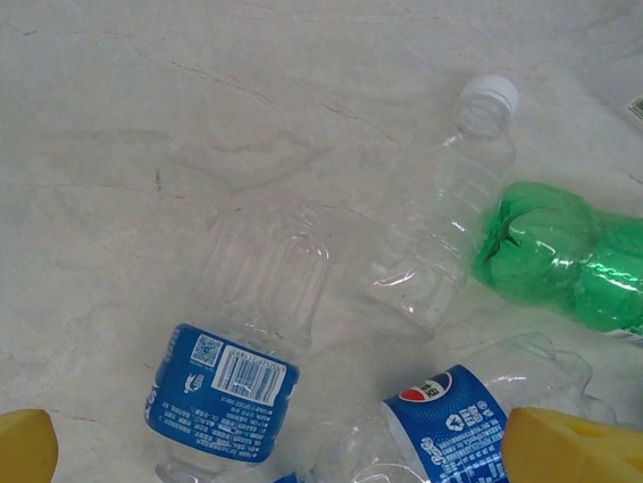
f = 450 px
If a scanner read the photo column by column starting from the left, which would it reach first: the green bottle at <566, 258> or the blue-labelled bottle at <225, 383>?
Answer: the blue-labelled bottle
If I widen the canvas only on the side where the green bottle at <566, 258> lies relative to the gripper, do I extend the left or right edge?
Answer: right
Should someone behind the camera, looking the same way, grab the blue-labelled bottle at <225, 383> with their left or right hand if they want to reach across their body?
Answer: right
